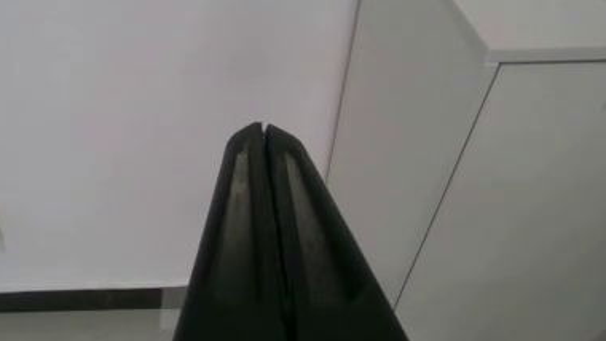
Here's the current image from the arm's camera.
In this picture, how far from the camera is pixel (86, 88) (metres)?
0.606 m.
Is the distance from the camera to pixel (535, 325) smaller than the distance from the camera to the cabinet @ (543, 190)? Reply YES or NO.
NO.
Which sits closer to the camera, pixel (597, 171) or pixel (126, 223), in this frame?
Pixel (597, 171).
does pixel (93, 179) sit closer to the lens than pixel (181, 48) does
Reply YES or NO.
NO.
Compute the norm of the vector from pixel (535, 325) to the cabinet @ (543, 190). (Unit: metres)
0.244 m.
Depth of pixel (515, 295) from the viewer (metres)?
0.531 m.
